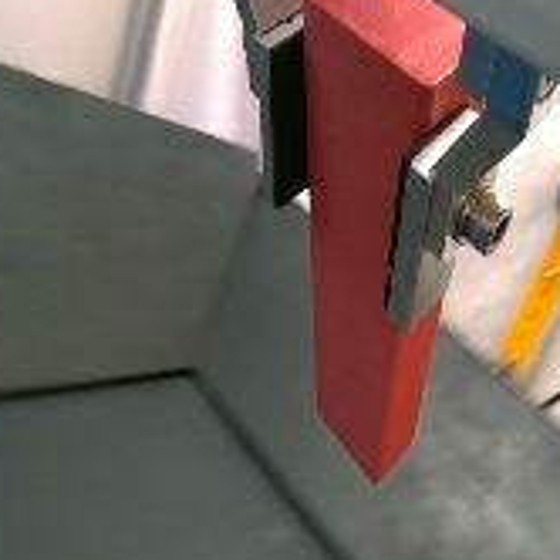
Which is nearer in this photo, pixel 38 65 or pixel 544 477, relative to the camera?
pixel 544 477

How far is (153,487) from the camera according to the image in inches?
16.57

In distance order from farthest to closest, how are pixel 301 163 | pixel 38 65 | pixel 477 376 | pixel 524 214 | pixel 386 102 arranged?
pixel 38 65
pixel 524 214
pixel 477 376
pixel 301 163
pixel 386 102

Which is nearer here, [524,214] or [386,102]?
[386,102]

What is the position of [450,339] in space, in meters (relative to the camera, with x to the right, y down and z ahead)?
(0.172, 0.045, 0.521)

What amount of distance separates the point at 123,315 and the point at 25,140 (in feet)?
0.45

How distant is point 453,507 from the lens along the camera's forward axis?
17.29 inches

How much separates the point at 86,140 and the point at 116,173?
3.5 centimetres

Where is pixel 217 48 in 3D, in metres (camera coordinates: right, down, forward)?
(-0.107, -0.301, 0.959)

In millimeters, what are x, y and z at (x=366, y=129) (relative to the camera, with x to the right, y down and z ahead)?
(21, -27, 128)

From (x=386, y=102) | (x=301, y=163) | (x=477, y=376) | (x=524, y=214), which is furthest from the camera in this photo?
(x=524, y=214)

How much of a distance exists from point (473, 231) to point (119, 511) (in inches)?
13.71

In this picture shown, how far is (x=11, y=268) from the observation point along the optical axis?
17.34 inches

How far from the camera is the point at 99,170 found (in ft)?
1.69

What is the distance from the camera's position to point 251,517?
17.40 inches

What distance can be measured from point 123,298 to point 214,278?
119 mm

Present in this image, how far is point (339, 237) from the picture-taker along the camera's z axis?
6.13 inches

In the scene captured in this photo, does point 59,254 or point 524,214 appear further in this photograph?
point 524,214

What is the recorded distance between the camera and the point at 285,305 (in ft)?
1.90

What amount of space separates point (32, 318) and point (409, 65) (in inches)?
16.14

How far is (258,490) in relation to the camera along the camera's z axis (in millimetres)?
473

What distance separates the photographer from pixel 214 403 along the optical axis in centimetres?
54.4

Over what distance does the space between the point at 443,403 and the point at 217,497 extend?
0.22 m
